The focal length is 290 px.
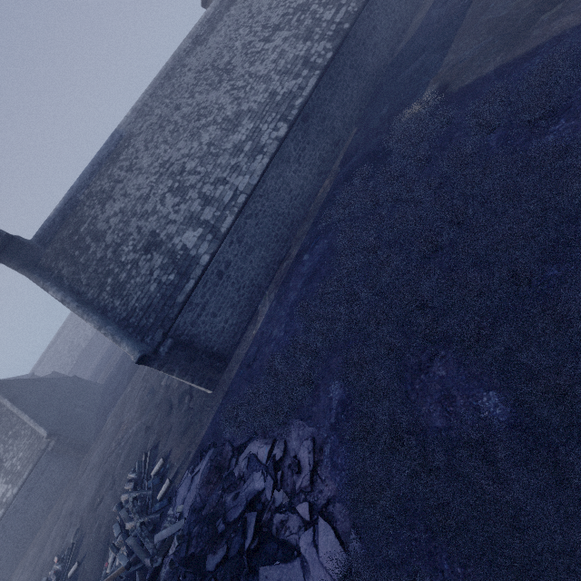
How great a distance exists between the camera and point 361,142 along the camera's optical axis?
13359 mm

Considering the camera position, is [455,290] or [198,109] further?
[198,109]

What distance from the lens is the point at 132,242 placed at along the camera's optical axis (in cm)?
1266

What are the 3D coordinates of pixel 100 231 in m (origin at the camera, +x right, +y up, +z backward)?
(-8.65, 2.66, -13.22)

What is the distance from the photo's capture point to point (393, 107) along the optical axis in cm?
1265

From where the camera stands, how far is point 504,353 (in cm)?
454

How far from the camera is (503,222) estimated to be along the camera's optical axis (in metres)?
5.46

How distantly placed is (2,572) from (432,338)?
1395 inches

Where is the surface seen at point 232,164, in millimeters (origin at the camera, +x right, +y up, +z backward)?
(-2570, 5606, -12953)

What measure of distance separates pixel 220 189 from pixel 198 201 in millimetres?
1084

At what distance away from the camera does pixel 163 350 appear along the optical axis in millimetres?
10906

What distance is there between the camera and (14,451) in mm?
22719

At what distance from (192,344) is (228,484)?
548 centimetres

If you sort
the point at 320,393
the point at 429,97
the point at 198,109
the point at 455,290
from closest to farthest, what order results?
1. the point at 455,290
2. the point at 320,393
3. the point at 429,97
4. the point at 198,109

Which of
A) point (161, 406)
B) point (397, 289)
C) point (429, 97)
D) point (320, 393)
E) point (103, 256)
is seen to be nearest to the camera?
point (397, 289)

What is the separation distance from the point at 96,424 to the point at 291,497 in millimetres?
27880

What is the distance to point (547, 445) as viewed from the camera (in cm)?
379

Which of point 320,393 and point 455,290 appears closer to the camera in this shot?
point 455,290

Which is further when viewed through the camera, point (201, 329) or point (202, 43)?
point (202, 43)

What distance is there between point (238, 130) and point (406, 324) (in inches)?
471

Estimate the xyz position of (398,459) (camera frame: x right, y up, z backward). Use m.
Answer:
(1.79, -2.81, -4.82)

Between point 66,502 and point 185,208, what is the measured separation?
76.0 ft

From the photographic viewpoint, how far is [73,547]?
1446 cm
